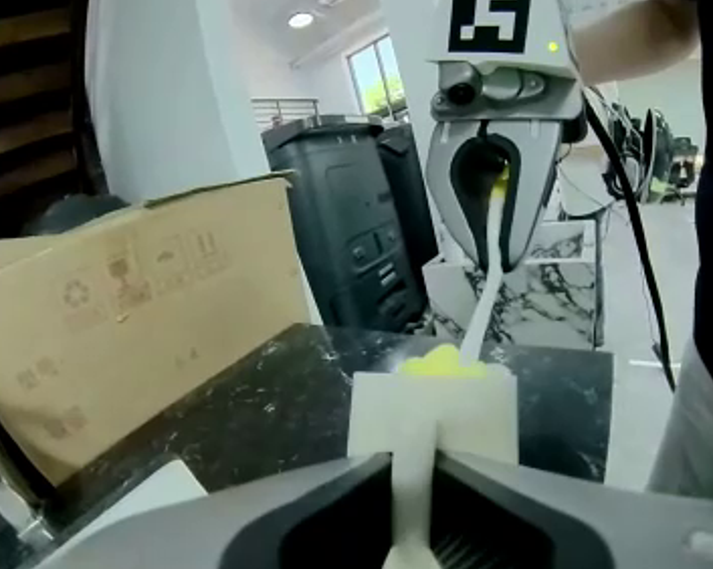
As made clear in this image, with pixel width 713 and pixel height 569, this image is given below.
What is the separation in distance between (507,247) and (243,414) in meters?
0.327

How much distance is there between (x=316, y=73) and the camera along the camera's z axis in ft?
15.827

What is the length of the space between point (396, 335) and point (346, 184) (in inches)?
31.47

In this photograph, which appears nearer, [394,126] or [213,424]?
[213,424]

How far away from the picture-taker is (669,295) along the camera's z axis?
1.568m

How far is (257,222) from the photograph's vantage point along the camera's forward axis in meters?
0.484

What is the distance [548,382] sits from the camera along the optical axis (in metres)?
0.230

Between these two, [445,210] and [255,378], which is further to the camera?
[255,378]

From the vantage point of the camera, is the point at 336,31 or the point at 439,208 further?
the point at 336,31

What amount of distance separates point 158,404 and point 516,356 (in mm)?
475

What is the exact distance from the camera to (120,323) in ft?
1.147

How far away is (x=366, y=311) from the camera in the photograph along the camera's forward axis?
44.92 inches

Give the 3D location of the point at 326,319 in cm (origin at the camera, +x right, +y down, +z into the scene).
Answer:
(-11.1, 12.8, 110.6)

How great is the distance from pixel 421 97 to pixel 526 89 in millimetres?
1196

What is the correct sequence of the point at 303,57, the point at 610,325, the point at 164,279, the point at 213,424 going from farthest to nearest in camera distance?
1. the point at 303,57
2. the point at 610,325
3. the point at 164,279
4. the point at 213,424

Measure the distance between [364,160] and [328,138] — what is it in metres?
0.188

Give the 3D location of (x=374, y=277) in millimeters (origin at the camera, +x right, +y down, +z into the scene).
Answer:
(69, -27, 1164)

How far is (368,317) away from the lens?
1152 millimetres

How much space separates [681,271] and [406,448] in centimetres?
317.5

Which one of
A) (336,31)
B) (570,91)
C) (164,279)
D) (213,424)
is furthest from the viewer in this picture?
(336,31)

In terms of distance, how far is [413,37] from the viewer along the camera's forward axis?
1.047m

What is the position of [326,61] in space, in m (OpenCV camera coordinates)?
(-0.605, -3.823, 4.648)

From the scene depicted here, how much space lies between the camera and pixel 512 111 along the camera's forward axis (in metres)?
0.168
